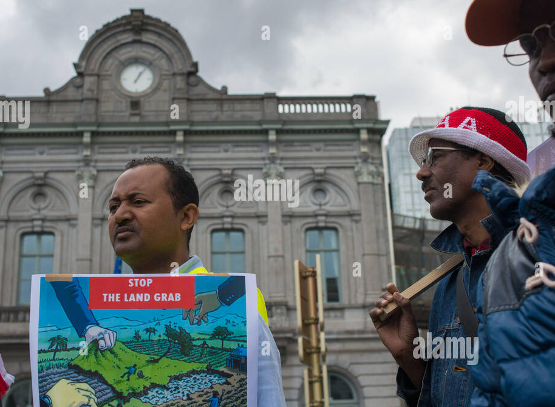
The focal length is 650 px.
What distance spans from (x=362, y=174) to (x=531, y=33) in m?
19.0

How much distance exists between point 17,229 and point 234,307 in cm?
1932

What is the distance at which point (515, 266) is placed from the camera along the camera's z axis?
1433 mm

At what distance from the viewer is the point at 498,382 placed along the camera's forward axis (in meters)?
1.42

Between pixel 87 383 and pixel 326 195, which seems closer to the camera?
pixel 87 383

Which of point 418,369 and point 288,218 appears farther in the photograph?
point 288,218

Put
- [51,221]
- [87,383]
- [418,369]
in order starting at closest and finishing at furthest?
[87,383] < [418,369] < [51,221]

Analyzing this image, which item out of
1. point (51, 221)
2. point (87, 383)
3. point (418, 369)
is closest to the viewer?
point (87, 383)

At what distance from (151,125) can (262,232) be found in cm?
487

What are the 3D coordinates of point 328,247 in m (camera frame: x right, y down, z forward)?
(1.56, 1.37, 20.19)

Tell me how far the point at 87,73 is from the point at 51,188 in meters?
4.08

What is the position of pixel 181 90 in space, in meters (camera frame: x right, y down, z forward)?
(-3.11, -3.69, 21.32)

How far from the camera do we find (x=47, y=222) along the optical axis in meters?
19.9

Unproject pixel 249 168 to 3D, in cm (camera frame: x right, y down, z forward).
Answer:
(-89, -111, 2065)

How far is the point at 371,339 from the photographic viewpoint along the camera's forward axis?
19.2m

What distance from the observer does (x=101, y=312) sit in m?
2.04

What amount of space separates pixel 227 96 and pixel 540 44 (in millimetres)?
20250

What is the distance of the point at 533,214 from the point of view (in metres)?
1.47

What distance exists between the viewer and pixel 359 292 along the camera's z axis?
19639mm

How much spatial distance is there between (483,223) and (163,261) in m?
1.28

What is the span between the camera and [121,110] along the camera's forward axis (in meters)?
21.2

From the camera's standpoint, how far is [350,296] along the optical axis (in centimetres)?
1966

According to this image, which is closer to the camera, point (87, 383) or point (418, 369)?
point (87, 383)
